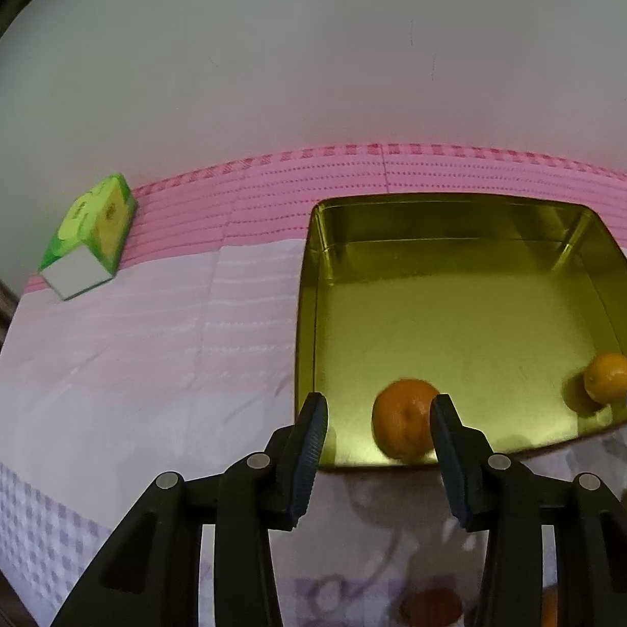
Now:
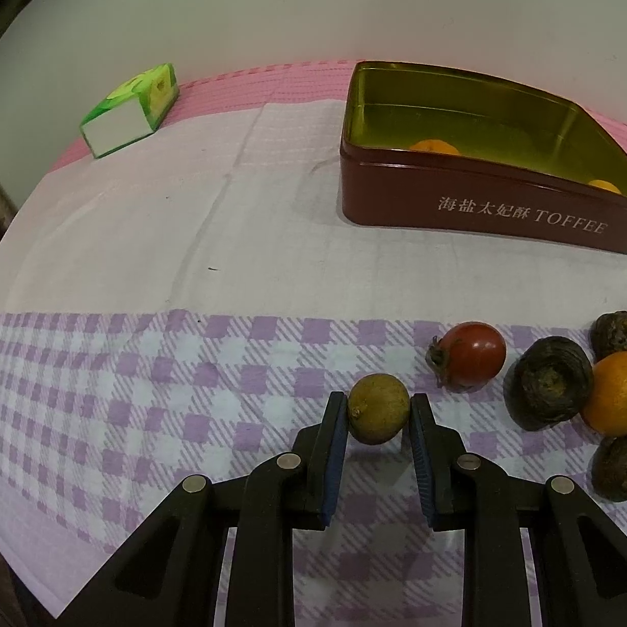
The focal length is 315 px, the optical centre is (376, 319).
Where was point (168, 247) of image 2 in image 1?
hidden
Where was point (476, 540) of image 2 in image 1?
on the gripper
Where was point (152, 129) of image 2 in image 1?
[111, 273]
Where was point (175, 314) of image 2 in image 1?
hidden
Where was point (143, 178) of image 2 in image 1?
[112, 362]
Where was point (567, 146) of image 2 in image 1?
[576, 257]
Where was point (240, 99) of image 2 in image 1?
[195, 230]
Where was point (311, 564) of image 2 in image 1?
out of view
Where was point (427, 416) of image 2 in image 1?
on the gripper
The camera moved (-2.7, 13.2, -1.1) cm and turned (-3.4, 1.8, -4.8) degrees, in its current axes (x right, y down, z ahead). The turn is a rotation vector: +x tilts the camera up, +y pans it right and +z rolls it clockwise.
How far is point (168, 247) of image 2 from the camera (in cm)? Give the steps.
In image 1: hidden, so can't triangulate
Depth by eye ≈ 16.5 cm
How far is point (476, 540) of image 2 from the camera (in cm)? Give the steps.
In image 1: it moves with the camera, so can't triangulate
Depth by eye ≈ 5.1 cm
